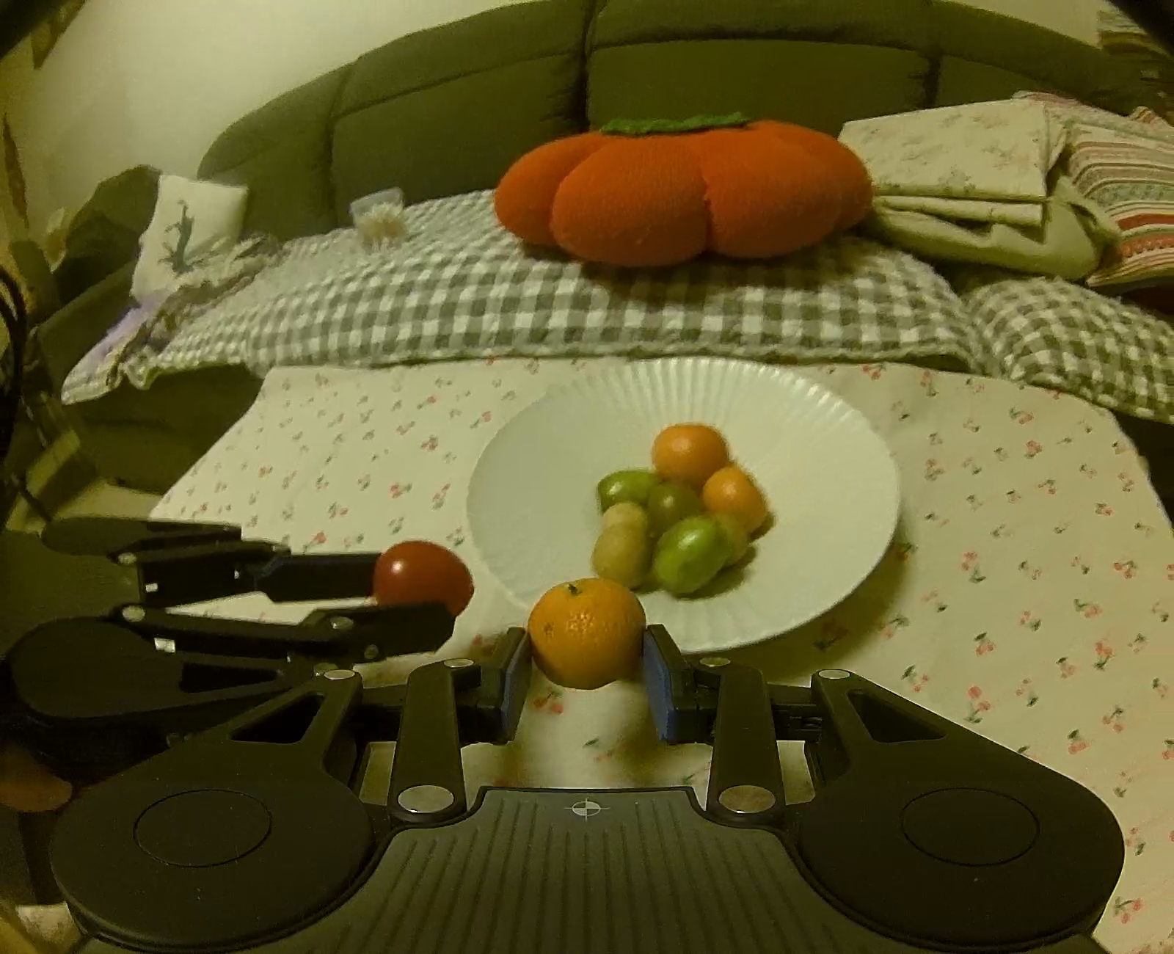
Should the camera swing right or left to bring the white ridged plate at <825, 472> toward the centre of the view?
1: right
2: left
1: right
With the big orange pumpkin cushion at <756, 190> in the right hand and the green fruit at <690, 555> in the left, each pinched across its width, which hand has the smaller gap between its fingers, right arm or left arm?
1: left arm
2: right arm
1: left arm
